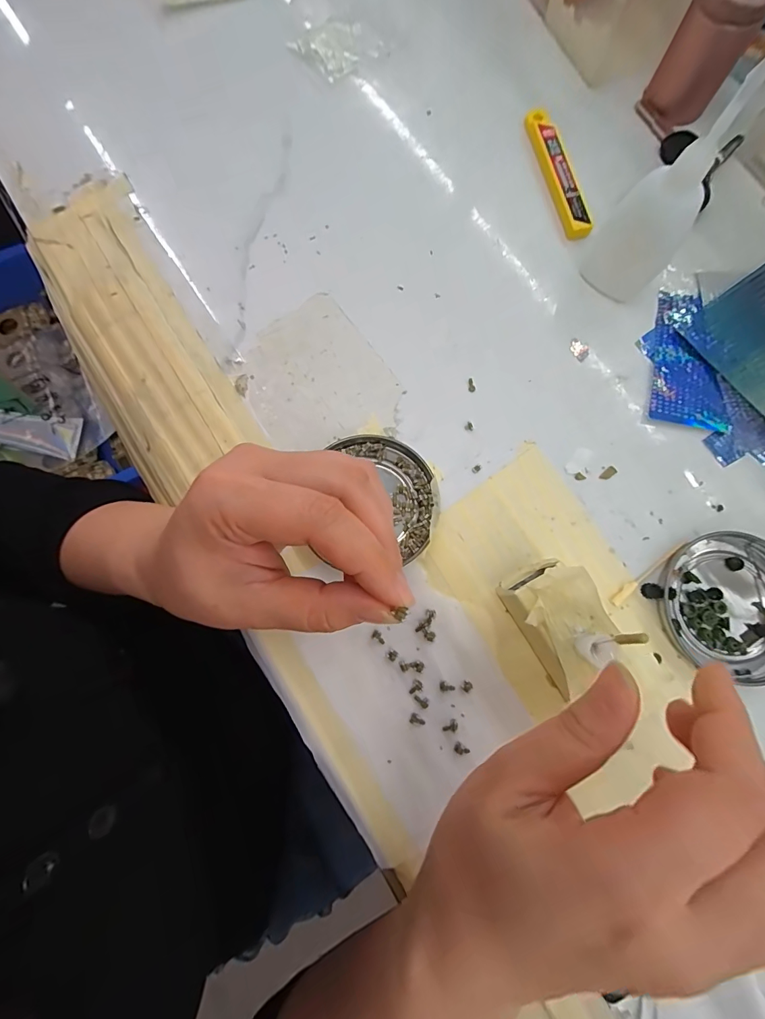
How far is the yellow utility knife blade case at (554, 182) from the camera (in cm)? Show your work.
Endpoints: (533, 110), (582, 238)
Physical span ≈ 9.5 cm
Apparent span = √((582 − 533)² + (238 − 110)²) = 137 px
Focal length ≈ 420 px
Distance from the camera = focal length × physical span ÷ apparent span = 420 × 9.5 ÷ 137 = 29.1 cm
